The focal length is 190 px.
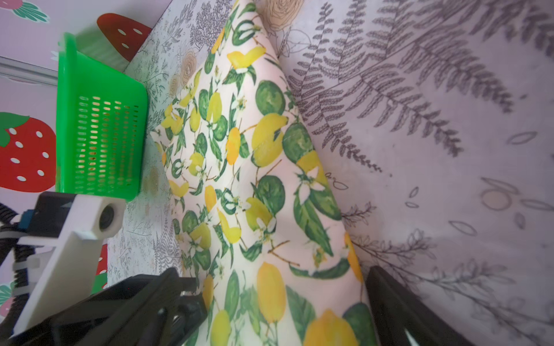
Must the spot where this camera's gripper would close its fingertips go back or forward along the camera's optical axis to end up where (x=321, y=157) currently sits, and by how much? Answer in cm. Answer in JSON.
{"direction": "forward", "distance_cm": 2.4}

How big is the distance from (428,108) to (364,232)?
0.204 feet

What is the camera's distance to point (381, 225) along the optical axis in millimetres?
97

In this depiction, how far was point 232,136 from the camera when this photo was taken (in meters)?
0.14

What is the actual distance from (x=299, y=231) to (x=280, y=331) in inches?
1.79

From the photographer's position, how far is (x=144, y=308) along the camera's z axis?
0.07 metres

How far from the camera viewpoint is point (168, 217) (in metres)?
0.27

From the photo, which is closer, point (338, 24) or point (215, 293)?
point (338, 24)

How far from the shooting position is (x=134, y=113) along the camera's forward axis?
308mm

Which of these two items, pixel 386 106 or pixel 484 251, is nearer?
pixel 484 251

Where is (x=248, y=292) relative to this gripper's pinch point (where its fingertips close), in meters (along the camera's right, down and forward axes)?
(-0.016, 0.018, 0.021)

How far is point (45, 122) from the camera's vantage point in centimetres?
51.4

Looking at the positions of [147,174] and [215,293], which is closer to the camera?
[215,293]

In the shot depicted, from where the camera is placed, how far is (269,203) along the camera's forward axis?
111mm

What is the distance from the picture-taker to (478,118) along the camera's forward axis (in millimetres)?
76

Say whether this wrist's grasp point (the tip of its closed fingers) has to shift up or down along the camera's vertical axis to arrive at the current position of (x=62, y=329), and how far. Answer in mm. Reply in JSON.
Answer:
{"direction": "down", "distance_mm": 27}

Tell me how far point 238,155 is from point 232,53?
0.238 feet

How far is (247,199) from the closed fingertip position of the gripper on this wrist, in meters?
0.05

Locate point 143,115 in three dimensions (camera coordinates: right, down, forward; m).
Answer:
(-0.216, -0.083, 0.323)

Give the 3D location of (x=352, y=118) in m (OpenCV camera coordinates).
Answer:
(0.044, -0.026, 0.108)

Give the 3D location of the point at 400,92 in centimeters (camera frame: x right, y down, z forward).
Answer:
(6.1, -3.4, 9.3)

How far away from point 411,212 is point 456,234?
0.054ft

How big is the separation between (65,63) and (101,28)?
0.22m

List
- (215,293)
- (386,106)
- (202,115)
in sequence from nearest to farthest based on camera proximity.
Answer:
(386,106) → (215,293) → (202,115)

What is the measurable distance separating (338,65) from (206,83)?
12.1 cm

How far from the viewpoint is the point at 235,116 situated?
141 mm

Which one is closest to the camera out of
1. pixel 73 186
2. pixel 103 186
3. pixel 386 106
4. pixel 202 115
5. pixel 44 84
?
pixel 386 106
